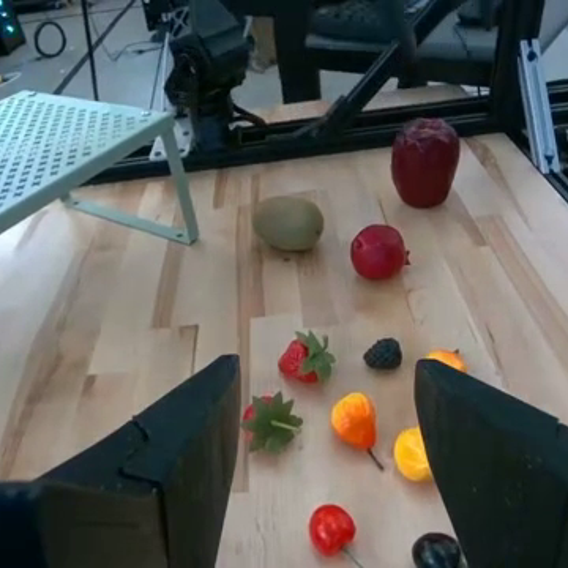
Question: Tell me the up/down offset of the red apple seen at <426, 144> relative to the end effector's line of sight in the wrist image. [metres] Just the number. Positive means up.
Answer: 0.019

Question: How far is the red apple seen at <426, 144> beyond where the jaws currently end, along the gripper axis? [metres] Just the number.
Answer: 0.401

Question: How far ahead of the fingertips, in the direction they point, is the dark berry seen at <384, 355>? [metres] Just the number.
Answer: 0.230

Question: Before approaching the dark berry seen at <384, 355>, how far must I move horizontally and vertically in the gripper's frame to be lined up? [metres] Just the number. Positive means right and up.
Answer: 0.062, -0.114

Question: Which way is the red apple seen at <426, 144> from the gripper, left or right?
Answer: right

